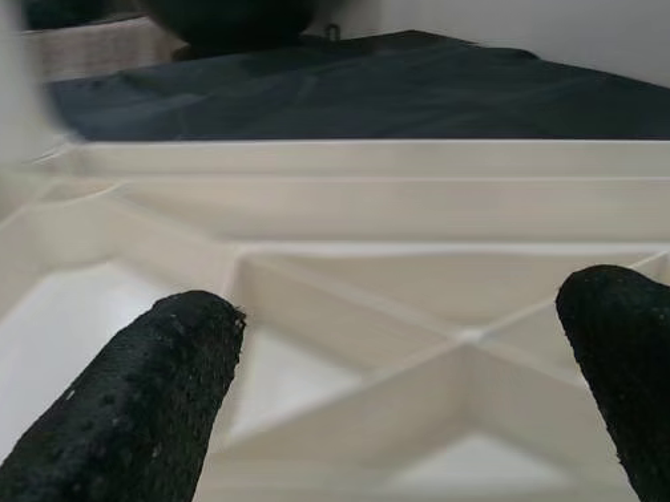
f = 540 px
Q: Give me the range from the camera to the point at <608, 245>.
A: Estimated at 8.7 inches.
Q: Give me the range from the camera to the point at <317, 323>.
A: Estimated at 7.3 inches.
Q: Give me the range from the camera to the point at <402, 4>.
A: Estimated at 32.1 inches.
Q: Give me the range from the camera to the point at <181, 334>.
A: Estimated at 3.2 inches.
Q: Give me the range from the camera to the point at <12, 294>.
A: Estimated at 8.6 inches.
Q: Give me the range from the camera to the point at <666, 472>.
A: Estimated at 2.7 inches.
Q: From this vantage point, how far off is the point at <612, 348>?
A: 3.2 inches or so.
